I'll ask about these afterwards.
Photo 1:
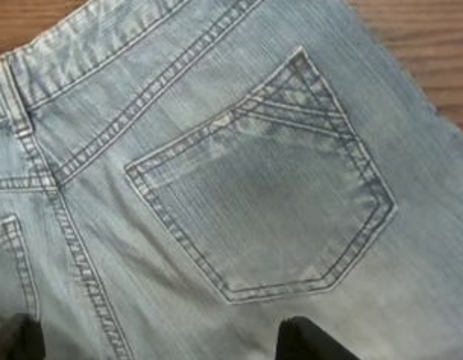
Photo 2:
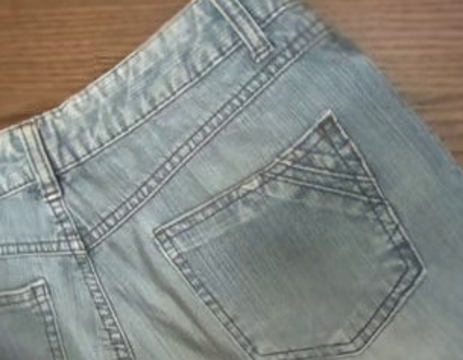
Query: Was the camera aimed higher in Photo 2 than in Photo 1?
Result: Yes
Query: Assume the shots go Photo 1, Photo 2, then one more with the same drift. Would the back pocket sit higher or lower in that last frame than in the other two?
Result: Lower
